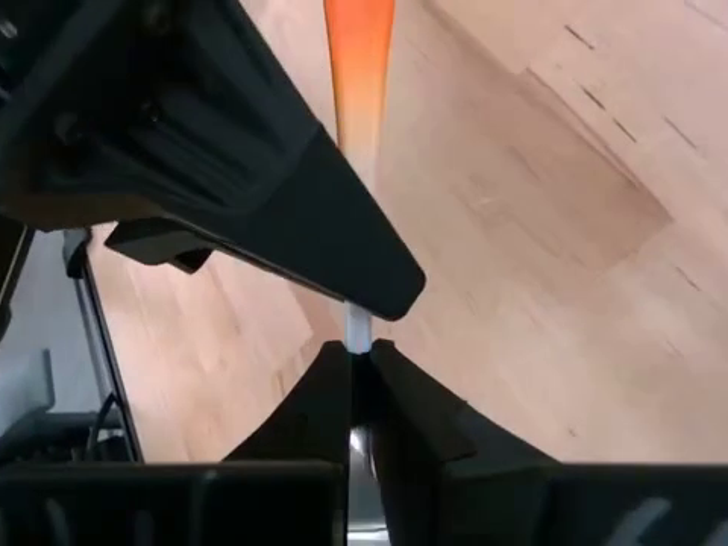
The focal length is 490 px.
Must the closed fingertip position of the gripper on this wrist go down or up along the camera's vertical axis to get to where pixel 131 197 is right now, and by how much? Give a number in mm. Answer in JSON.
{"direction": "up", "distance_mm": 34}

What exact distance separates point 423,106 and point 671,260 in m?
0.107

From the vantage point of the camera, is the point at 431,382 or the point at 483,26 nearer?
the point at 431,382

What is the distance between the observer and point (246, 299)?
0.274 m

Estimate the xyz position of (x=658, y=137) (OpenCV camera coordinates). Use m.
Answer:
(0.086, -0.040, 0.152)

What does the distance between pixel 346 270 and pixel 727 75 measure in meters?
0.124

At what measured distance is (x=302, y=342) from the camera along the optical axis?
242 millimetres

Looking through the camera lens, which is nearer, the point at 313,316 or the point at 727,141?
the point at 727,141

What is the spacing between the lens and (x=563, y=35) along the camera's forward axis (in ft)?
0.563

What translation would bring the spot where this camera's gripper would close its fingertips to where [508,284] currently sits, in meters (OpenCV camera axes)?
(0.050, -0.015, 0.068)

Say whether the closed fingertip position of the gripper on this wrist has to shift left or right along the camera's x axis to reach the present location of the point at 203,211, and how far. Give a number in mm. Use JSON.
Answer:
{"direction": "left", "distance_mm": 31}

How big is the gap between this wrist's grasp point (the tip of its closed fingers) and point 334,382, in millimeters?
28

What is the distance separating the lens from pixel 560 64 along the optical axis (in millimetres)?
172

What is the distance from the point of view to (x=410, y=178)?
20.8 centimetres

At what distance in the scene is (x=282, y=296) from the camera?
0.254 meters

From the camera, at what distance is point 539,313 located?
0.170 m

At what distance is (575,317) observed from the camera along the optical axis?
6.41 inches

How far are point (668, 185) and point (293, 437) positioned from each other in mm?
138

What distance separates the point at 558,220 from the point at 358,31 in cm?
9.9

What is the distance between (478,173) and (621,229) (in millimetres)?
53

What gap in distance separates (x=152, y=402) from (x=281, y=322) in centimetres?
15.0

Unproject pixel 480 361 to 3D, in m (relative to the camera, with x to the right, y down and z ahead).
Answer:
(0.041, 0.032, 0.182)

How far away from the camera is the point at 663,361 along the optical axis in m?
0.147

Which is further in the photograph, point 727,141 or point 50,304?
point 50,304

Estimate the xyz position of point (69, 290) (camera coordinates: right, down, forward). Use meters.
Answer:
(-0.287, 0.017, 0.452)

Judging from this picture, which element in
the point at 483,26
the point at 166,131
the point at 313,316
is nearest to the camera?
the point at 166,131

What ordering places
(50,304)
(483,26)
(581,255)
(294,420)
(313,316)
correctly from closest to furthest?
(294,420) → (581,255) → (483,26) → (313,316) → (50,304)
